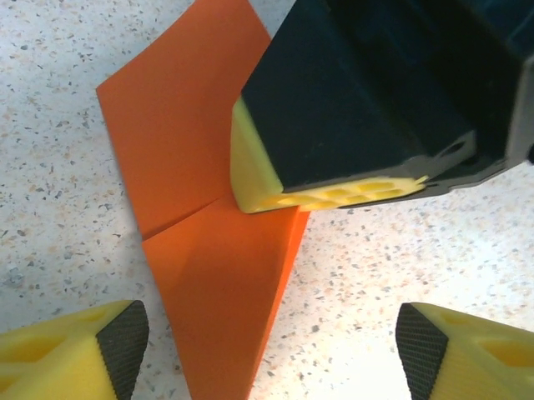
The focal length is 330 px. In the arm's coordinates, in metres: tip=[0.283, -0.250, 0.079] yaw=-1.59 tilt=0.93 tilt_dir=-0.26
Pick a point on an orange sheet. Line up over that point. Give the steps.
Orange sheet: at (221, 260)
Spot straight below the gripper: (242, 325)
Gap right in the picture: about -0.010 m
Gap up in the picture: about 0.025 m
Picture right, in the arm's axes = (cos(yaw), sin(yaw)) = (cos(-1.59), sin(-1.59)) = (-0.019, -1.000)
Picture up, in the arm's axes = (-sin(yaw), cos(yaw)) = (1.000, -0.019)
Move = gap right * picture right + gap up * picture up = -0.010 * (-0.019, -1.000) + 0.025 * (1.000, -0.019) = (0.025, 0.010) m
New position = tip + move = (0.283, -0.250) + (0.025, 0.010) = (0.308, -0.240) m
Distance to move = sqrt(0.025^2 + 0.010^2) = 0.027 m
Already lined up (within 0.02 m)? 0.027 >= 0.02, so no
